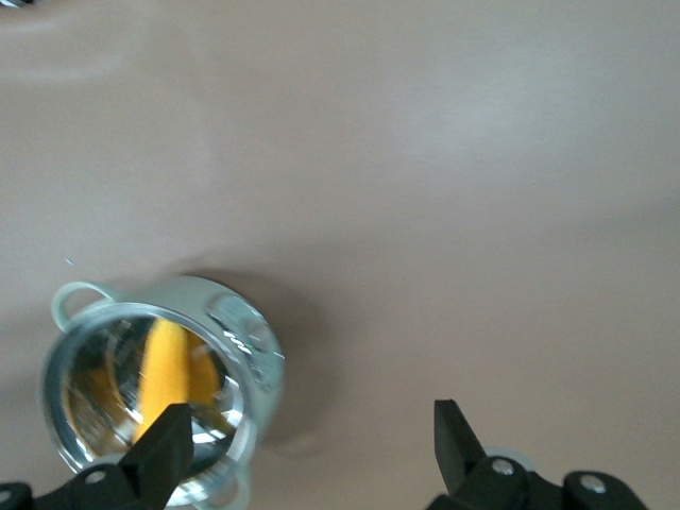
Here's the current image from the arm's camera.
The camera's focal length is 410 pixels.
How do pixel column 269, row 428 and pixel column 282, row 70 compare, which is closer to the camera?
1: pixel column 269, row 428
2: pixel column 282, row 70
2: pixel column 282, row 70
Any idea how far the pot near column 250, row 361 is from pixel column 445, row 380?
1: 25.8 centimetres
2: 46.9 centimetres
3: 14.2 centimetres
1: 25.8 centimetres
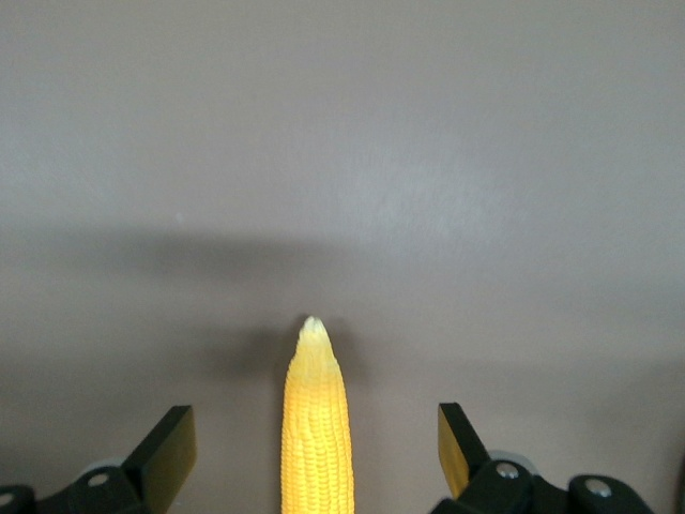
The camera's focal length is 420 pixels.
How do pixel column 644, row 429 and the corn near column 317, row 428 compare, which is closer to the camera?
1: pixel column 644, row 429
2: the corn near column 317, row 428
2: the corn near column 317, row 428
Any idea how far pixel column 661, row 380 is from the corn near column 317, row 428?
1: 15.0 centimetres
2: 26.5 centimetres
2: 26.5 centimetres
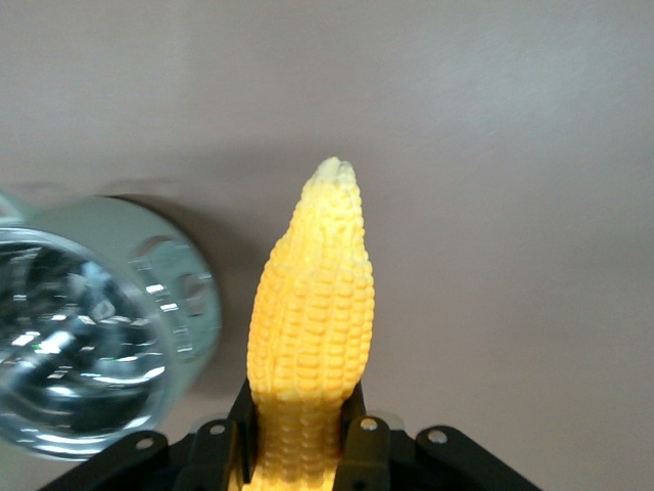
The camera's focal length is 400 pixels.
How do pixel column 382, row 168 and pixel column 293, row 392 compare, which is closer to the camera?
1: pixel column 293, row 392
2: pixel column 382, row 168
1: pixel column 293, row 392
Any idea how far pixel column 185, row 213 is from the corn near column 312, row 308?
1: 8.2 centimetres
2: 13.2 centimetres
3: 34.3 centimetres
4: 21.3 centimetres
3: 34.3 centimetres
